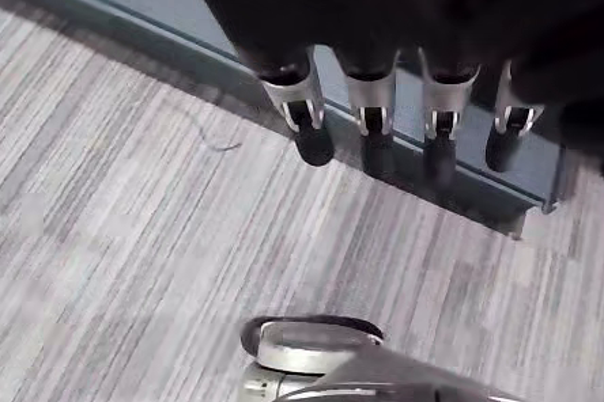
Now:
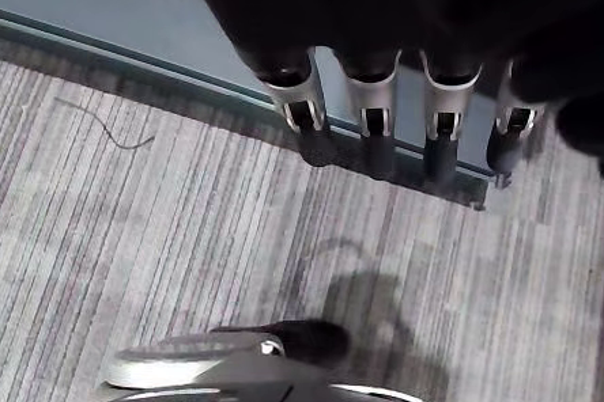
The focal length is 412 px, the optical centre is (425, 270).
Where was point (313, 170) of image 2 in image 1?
[373, 187]
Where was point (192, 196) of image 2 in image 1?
[267, 197]
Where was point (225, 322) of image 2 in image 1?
[283, 313]
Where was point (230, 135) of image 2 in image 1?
hidden
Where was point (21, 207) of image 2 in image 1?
[116, 187]
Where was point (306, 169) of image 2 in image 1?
[367, 185]
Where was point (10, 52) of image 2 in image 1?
[131, 57]
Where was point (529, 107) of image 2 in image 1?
on the gripper
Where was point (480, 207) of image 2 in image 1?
[517, 237]
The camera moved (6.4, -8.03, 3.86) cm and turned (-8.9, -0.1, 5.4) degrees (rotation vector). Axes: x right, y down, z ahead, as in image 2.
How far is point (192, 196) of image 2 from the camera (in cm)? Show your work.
Match in image 1: (267, 197)
Lens distortion: small
Without the rotation = (267, 197) rotated by (8.9, 0.1, -5.4) degrees = (252, 145)
Shift in x = 252 - 192 = 60 px
Pixels from centre = 252 - 425 = -173 px
Depth = (focal length * move right - pixels from centre * move ahead) / shift = (412 * 6.4 - (-173) * 3.86) / 60 = (2636.8 - (-667.78)) / 60 = 3304.58 / 60 = 55.1 cm
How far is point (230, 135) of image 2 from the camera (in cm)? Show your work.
Match in image 1: hidden, so can't triangulate
Estimated depth: about 56.9 cm
